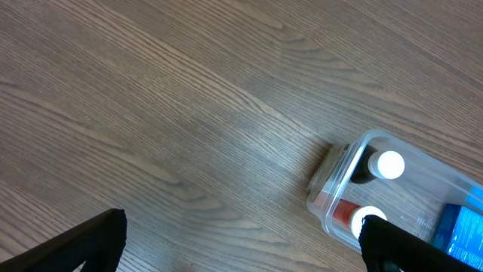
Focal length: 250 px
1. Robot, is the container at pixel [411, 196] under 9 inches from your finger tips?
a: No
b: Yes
a
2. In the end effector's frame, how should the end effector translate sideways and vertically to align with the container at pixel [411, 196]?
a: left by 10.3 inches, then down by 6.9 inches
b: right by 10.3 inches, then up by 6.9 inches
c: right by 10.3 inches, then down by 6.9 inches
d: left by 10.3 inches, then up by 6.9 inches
c
